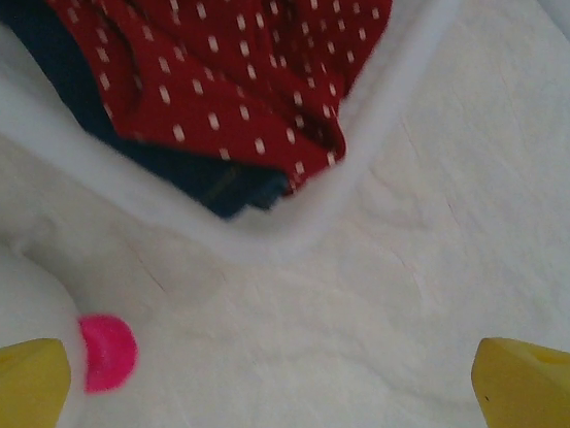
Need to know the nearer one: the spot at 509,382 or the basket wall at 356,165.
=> spot at 509,382
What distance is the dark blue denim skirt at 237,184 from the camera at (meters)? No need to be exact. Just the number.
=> 0.15
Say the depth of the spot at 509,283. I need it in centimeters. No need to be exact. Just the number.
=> 35
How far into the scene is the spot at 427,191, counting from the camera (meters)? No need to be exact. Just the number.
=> 0.32
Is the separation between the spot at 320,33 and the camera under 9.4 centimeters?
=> no
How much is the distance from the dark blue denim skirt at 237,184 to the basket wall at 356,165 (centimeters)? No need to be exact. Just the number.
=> 6
